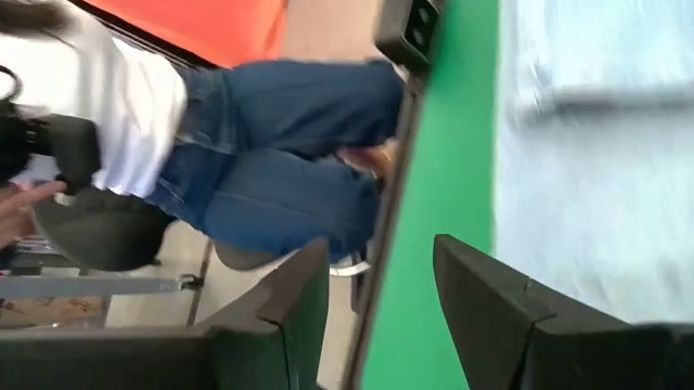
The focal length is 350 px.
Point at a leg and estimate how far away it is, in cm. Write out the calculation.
Position in the image: (287, 199)
Edge pixels: (280, 255), (300, 159)
Span in pixels = sqrt((300 - 280)^2 + (255 - 159)^2) = 98 px
Physical span: about 16.6 cm
Distance = focal length * physical span / span in pixels = 350 * 16.6 / 98 = 59.3 cm
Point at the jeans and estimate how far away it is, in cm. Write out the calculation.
Position in the image: (249, 184)
Edge pixels: (252, 250), (293, 61)
Span in pixels = sqrt((293 - 252)^2 + (250 - 61)^2) = 193 px
Physical span: about 33.6 cm
Distance = focal length * physical span / span in pixels = 350 * 33.6 / 193 = 60.9 cm
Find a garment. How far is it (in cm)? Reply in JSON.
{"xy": [98, 80], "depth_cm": 45.9}
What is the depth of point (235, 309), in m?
0.062
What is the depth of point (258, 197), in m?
0.585
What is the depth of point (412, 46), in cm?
26.8
